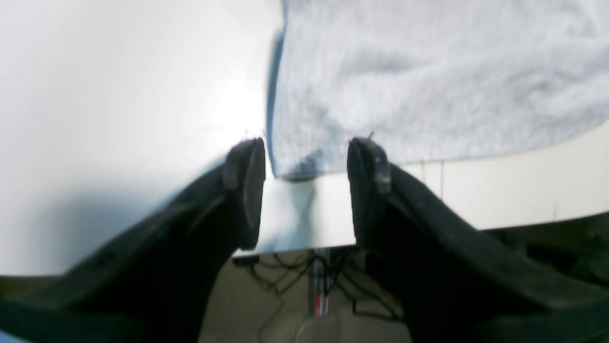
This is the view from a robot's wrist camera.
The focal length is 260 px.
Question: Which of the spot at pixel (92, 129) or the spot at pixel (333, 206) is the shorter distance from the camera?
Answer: spot at pixel (92, 129)

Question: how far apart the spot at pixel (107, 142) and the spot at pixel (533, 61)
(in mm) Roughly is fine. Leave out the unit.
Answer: 289

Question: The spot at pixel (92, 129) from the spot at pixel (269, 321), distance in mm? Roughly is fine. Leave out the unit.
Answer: 914

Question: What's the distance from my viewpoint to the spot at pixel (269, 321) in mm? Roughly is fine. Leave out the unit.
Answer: 871

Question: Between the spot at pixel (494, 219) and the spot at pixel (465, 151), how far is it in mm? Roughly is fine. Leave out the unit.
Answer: 61

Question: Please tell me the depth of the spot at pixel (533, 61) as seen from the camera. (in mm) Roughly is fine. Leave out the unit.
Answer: 198

